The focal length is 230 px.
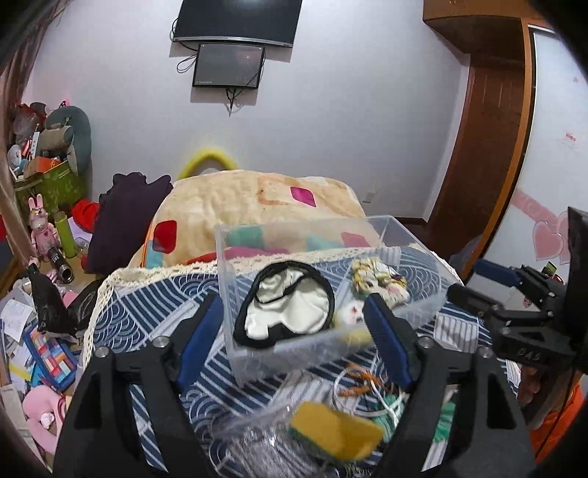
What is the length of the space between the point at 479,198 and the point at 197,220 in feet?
7.070

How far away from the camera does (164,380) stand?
5.3 cm

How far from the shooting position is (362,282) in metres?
0.271

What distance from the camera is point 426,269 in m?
0.262

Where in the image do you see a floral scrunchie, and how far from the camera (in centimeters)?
(378,281), 28.6 centimeters

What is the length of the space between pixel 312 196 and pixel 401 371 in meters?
0.740

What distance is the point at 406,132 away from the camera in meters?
1.607

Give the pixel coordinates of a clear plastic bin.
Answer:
[389,224]

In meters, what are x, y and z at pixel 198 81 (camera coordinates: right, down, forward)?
(-0.551, -0.897, 0.983)

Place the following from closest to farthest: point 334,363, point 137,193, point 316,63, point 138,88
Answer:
point 334,363, point 137,193, point 138,88, point 316,63

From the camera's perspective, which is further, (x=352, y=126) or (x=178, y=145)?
(x=352, y=126)

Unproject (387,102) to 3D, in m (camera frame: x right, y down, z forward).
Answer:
(0.724, -1.052, 1.417)

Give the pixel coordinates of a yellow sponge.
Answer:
[334,434]

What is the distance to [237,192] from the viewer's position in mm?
673

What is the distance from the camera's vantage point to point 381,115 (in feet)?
4.828

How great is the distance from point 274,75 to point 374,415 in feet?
5.099

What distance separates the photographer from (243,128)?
4.271 feet

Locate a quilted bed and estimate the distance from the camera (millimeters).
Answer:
(257, 205), 650 millimeters

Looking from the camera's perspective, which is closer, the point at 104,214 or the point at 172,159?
the point at 104,214

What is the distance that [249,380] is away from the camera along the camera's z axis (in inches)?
7.00

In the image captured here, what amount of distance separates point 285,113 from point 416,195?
154.4 centimetres
